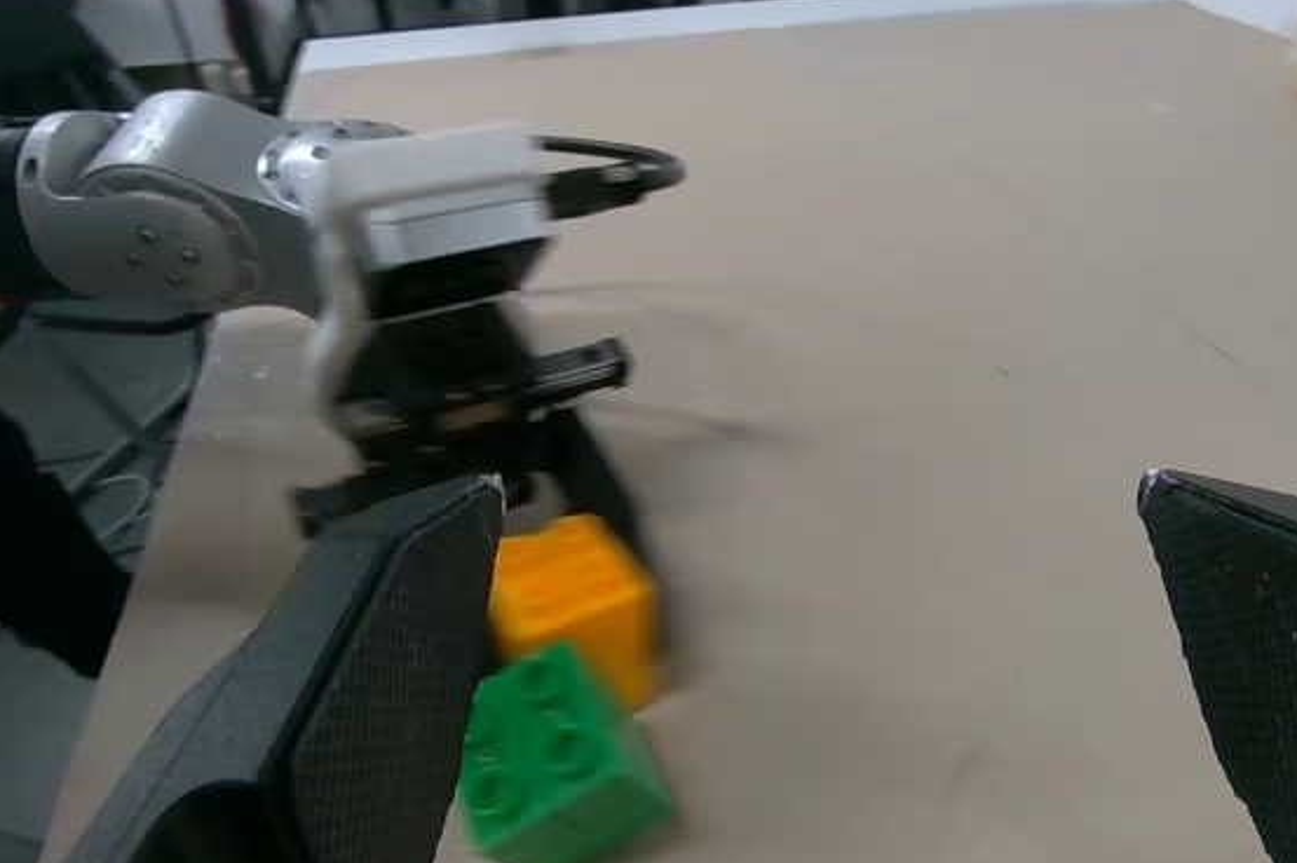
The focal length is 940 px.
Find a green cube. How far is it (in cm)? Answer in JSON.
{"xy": [561, 779], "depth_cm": 17.7}
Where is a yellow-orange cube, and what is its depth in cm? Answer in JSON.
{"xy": [571, 585], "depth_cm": 21.3}
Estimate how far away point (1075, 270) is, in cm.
42.3
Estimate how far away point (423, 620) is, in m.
0.078
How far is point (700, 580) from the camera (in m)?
0.263
